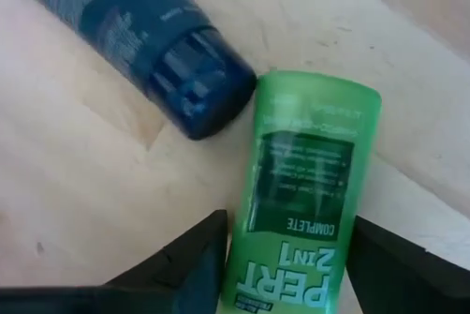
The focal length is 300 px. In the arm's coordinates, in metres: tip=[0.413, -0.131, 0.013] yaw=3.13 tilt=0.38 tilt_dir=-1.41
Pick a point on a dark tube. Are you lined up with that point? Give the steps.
Dark tube: pixel (166, 52)
Spot straight below the gripper: (285, 224)
Offset right in the picture ≈ -0.038 m
Offset up in the picture ≈ 0.057 m
Picture right, in the arm's axes = (cos(yaw), sin(yaw)) = (cos(3.13), sin(3.13)) = (-1.000, 0.012)
Picture up, in the arm's axes = (-sin(yaw), cos(yaw)) = (-0.012, -1.000)
Move = offset right × picture right + offset up × picture up = -0.038 × (-1.000, 0.012) + 0.057 × (-0.012, -1.000) = (0.037, -0.057) m
New position = tip + move = (0.413, -0.131) + (0.037, -0.057) = (0.450, -0.188) m
Distance to move = √(0.037² + (-0.057)²) = 0.068 m
Lined up (within 0.02 m)? 0.068 ≥ 0.02, so no
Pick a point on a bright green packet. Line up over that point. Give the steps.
Bright green packet: pixel (306, 187)
Spot straight below the gripper: (285, 224)
Offset right in the picture ≈ 0.006 m
Offset up in the picture ≈ 0.014 m
Picture right, in the arm's axes = (cos(yaw), sin(yaw)) = (cos(3.13), sin(3.13)) = (-1.000, 0.012)
Picture up, in the arm's axes = (-sin(yaw), cos(yaw)) = (-0.012, -1.000)
Move = offset right × picture right + offset up × picture up = 0.006 × (-1.000, 0.012) + 0.014 × (-0.012, -1.000) = (-0.006, -0.014) m
New position = tip + move = (0.413, -0.131) + (-0.006, -0.014) = (0.407, -0.145) m
Distance to move = √((-0.006)² + (-0.014)²) = 0.015 m
Lined up to begin with (within 0.02 m)? 0.015 < 0.02, so yes
